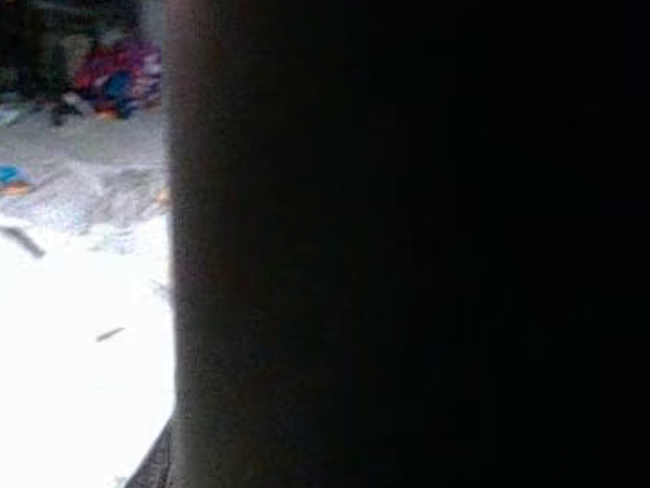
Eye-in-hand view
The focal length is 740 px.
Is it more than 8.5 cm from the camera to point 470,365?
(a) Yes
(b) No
b
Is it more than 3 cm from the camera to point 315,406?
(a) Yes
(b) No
a
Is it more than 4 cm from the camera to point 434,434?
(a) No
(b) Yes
b
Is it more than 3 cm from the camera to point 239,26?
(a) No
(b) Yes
b
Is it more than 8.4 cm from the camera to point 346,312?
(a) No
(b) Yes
a
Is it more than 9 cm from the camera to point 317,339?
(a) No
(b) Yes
a
